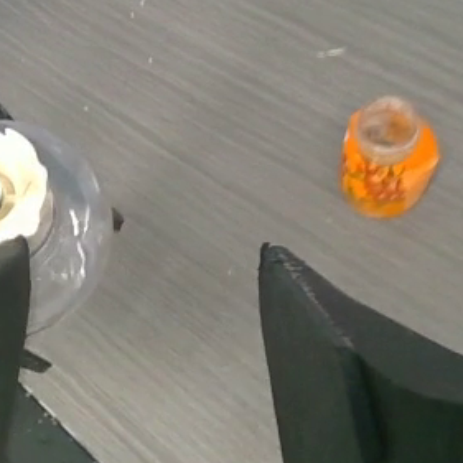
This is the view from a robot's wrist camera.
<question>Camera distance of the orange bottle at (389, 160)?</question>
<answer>About 39.8 centimetres.</answer>
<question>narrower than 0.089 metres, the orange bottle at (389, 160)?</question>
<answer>Yes.</answer>
